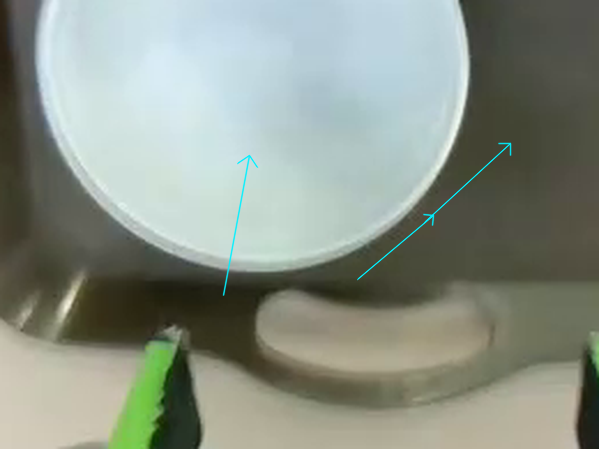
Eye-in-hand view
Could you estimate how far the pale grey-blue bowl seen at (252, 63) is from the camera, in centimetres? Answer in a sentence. The pale grey-blue bowl seen at (252, 63) lies at roughly 26.6 cm from the camera.
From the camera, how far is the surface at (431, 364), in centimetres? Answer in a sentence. The distance between the lens and the surface at (431, 364) is 29.7 cm.
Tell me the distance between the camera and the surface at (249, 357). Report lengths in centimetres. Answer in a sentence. The surface at (249, 357) sits 29.7 cm from the camera.
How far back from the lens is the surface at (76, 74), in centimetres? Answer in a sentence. From the lens, the surface at (76, 74) is about 22.6 cm away.
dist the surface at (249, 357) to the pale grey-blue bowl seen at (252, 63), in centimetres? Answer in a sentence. The segment joining the surface at (249, 357) and the pale grey-blue bowl seen at (252, 63) has a length of 10.5 cm.
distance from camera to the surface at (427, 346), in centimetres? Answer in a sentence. From the lens, the surface at (427, 346) is about 30.2 cm away.
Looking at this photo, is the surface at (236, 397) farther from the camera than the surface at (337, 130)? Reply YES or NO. YES
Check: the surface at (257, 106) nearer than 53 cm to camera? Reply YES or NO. YES
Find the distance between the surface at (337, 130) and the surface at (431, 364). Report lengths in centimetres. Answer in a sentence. Measured point to point, the surface at (337, 130) and the surface at (431, 364) are 9.2 cm apart.
